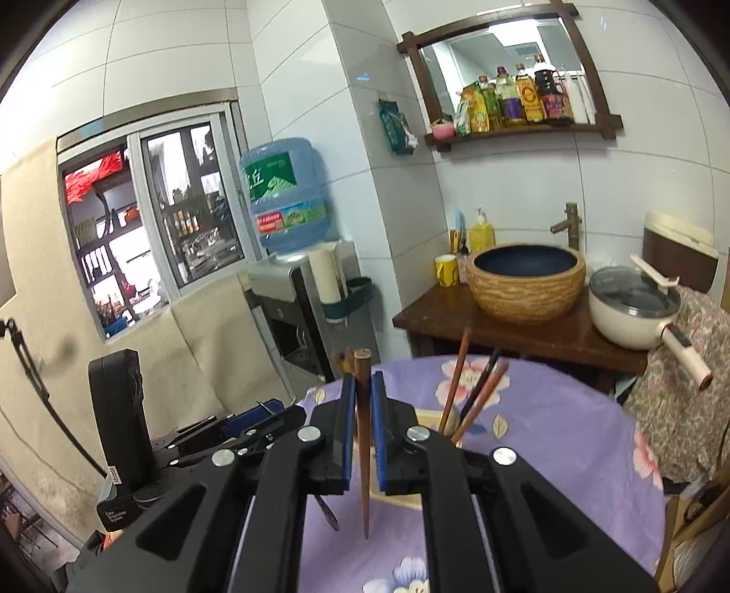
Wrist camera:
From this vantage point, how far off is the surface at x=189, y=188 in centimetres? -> 90.5
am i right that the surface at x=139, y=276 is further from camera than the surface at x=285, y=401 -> No.
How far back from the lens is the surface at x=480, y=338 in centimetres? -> 71.1
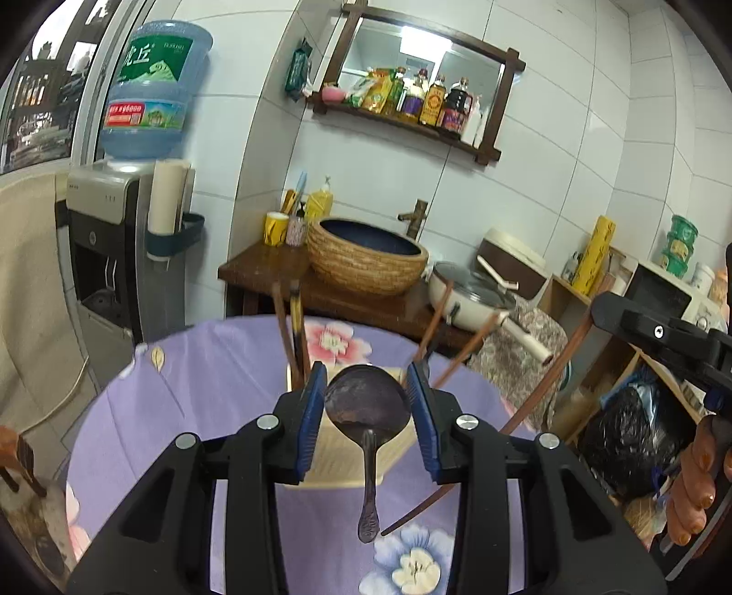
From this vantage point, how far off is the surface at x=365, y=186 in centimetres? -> 104.4
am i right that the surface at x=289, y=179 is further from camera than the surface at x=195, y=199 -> Yes.
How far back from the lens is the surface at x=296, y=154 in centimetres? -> 99.7
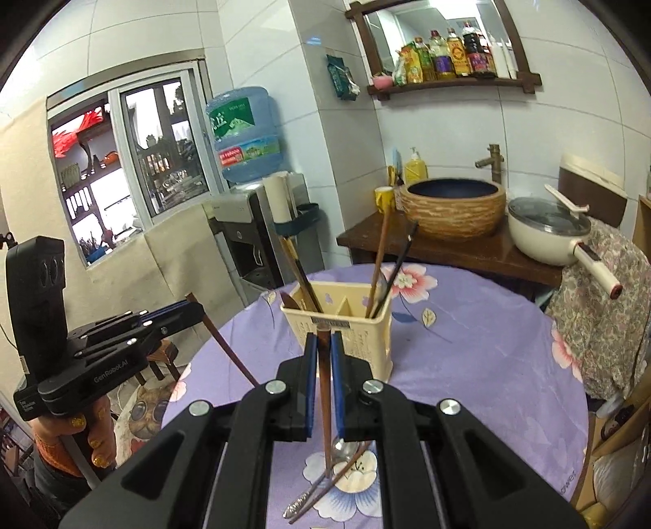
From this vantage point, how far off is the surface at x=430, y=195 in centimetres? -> 88.8
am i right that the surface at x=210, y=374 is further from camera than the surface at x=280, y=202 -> No.
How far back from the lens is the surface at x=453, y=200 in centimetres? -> 61.6
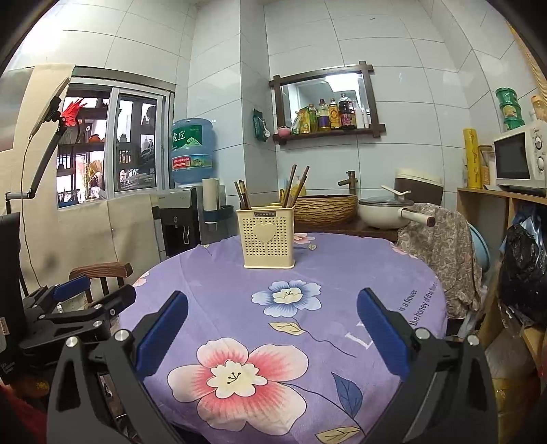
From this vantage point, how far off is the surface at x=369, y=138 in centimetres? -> 115.6
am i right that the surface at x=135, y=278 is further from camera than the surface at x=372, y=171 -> No.
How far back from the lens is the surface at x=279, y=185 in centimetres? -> 151.5
